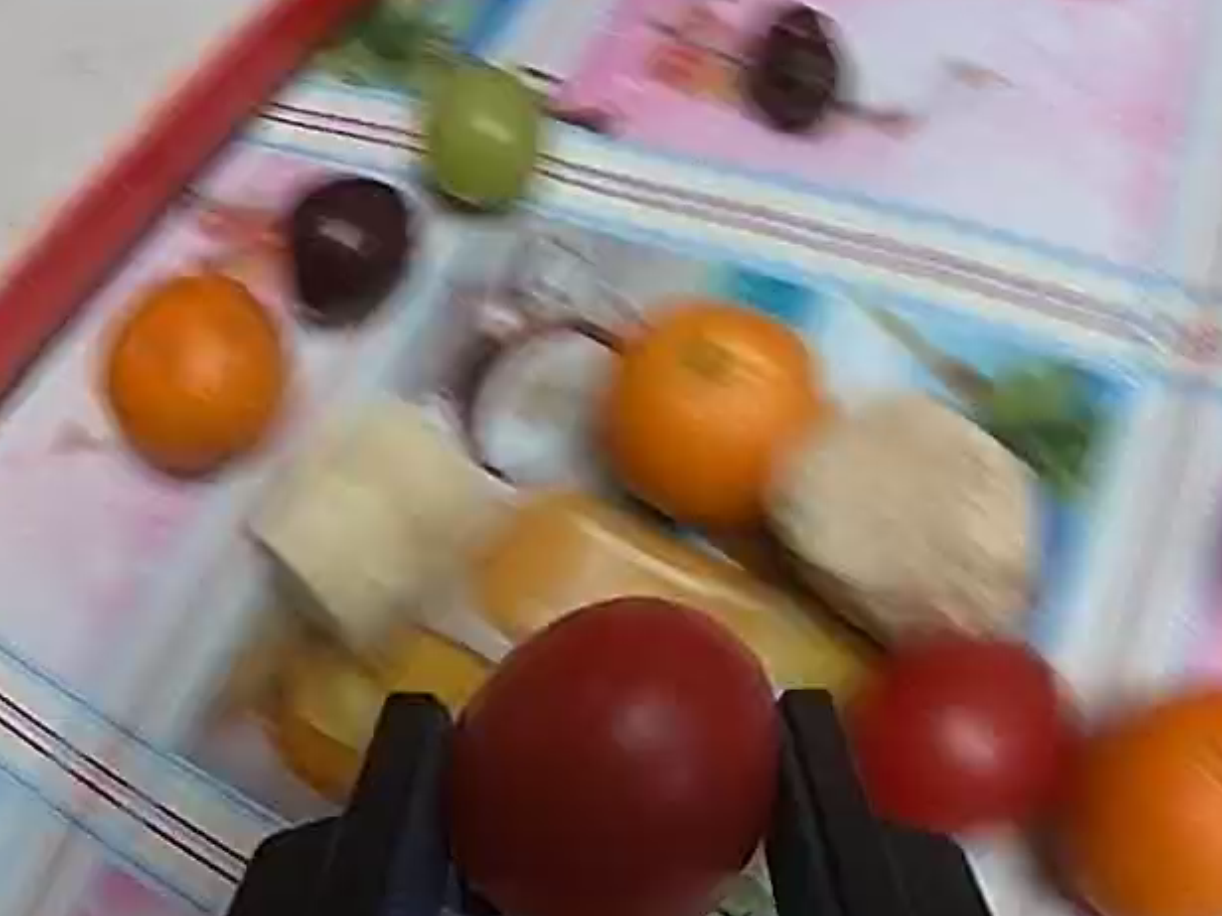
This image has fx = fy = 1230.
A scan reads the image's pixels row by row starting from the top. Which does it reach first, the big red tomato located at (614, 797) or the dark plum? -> the dark plum
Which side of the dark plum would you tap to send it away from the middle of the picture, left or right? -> right
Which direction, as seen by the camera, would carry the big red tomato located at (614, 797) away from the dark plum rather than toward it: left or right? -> right
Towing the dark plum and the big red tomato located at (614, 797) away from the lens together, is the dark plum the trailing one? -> no
